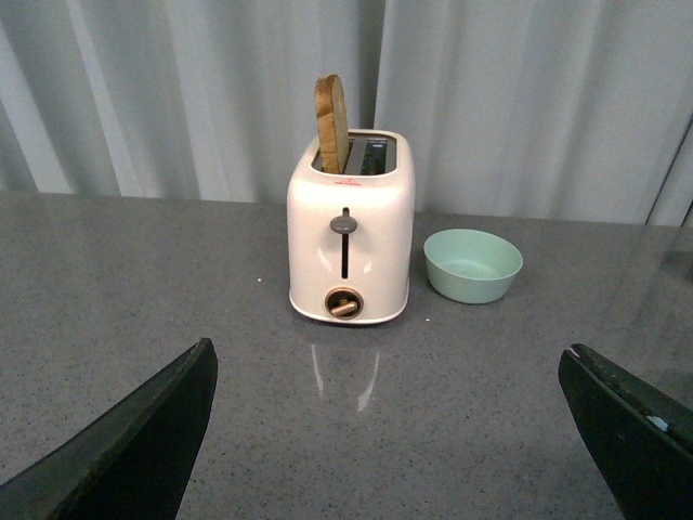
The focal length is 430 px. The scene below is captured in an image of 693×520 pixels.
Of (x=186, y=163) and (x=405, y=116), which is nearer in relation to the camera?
(x=405, y=116)

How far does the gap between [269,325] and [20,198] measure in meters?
0.624

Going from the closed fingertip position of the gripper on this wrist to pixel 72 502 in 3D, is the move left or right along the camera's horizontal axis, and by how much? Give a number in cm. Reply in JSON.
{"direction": "left", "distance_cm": 4.5}

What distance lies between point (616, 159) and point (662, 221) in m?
0.152

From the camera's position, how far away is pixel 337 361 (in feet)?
1.422

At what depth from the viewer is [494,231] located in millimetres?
692

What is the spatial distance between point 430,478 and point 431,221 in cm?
46.7

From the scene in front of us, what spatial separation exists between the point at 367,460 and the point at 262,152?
0.547 metres

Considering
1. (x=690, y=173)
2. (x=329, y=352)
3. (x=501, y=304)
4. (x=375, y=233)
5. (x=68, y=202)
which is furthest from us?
(x=68, y=202)

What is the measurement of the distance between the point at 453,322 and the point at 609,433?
41.4 cm

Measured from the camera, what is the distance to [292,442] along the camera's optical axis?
35.3 centimetres

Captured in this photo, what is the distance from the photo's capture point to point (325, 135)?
1.434ft

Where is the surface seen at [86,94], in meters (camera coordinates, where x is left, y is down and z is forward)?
(0.417, -0.275, 0.686)

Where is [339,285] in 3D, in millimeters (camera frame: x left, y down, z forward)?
(7, 19, 434)

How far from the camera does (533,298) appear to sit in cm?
53.4

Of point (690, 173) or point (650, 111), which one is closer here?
point (650, 111)

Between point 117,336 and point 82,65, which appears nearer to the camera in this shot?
point 117,336

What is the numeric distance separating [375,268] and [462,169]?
35.7 centimetres

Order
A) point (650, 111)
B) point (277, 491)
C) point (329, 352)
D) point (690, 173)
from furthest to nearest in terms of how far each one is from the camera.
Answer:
point (690, 173) > point (650, 111) > point (329, 352) > point (277, 491)

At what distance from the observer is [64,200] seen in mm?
776

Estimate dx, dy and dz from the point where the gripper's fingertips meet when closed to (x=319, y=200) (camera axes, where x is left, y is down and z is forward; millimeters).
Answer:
(33, -81, 294)

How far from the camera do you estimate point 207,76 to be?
635 millimetres

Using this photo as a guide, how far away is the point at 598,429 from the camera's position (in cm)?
8.7

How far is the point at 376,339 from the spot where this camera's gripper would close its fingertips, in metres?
0.367

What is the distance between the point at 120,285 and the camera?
0.544 meters

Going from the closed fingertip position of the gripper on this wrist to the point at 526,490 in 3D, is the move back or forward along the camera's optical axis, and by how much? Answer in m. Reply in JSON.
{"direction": "forward", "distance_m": 0.219}

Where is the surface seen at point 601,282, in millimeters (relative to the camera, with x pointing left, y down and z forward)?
(-339, 21, 570)
